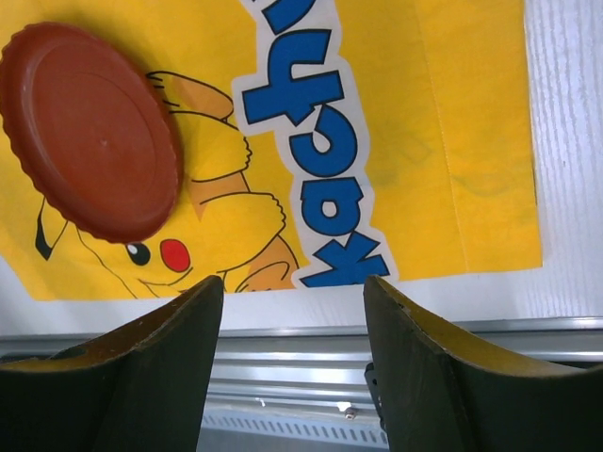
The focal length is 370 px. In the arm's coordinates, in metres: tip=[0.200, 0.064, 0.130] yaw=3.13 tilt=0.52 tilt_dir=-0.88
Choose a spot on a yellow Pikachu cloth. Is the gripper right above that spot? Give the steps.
Yellow Pikachu cloth: at (356, 140)
Going straight down, the gripper lands at: (354, 182)
Offset right in the image ≈ -0.001 m
Offset up in the image ≈ 0.029 m
Image right, in the arm's axes = (cos(yaw), sin(yaw)) = (cos(3.13), sin(3.13)) = (-1.000, 0.012)
Image up, in the arm's axes = (-sin(yaw), cos(yaw)) = (-0.012, -1.000)
Move = offset right × image right + offset up × image up = -0.001 × (-1.000, 0.012) + 0.029 × (-0.012, -1.000) = (0.001, -0.029) m
New position = tip + move = (0.200, 0.064) + (0.001, -0.029) = (0.201, 0.035) m
Distance to move = √(0.001² + (-0.029)²) = 0.029 m
Lined up (within 0.02 m)? 0.029 ≥ 0.02, so no
